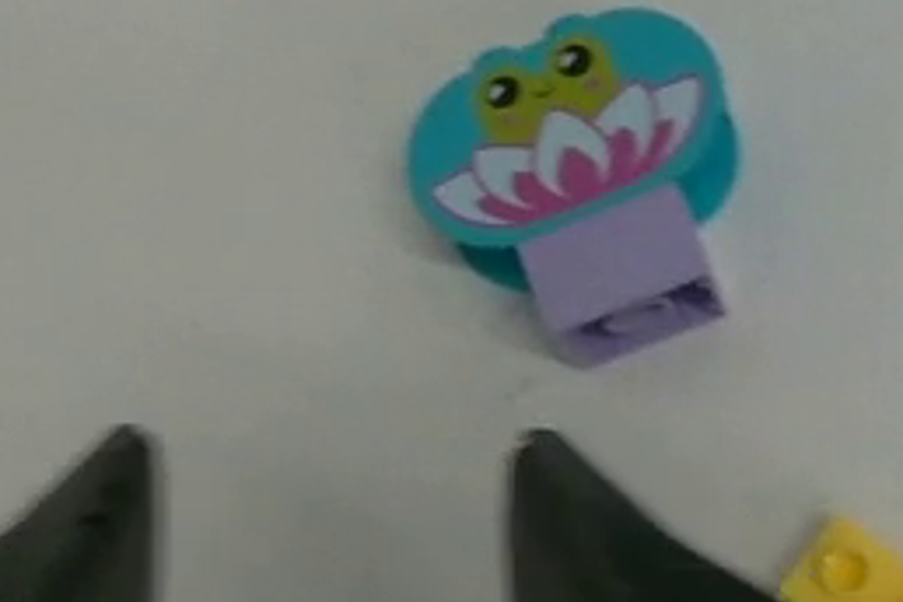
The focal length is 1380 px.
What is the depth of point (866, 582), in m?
0.245
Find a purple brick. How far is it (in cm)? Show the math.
Location: (624, 278)
Edges: (542, 309), (702, 247)
Apparent span = √((702 − 542)² + (309 − 247)²) = 172 px
Physical span ≈ 3.1 cm
Distance from the camera = focal length × physical span ÷ apparent span = 1380 × 3.1 ÷ 172 = 24.9 cm
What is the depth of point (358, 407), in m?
0.293
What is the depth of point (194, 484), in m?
0.301
